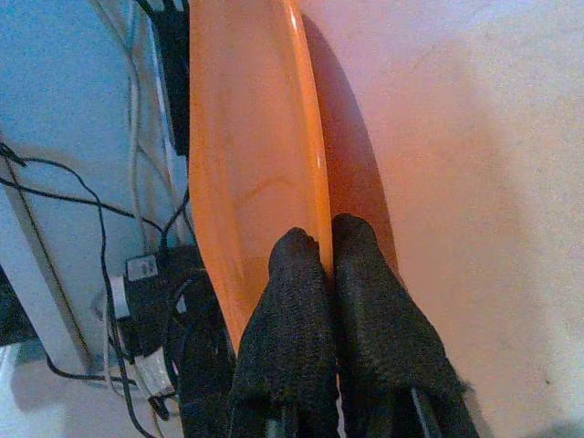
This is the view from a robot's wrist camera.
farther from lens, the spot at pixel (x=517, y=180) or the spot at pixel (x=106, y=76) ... The spot at pixel (x=106, y=76).
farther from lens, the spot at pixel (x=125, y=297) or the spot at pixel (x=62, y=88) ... The spot at pixel (x=125, y=297).
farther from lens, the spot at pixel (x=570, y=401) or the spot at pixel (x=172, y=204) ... The spot at pixel (x=172, y=204).
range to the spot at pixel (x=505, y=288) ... 8.8 cm.
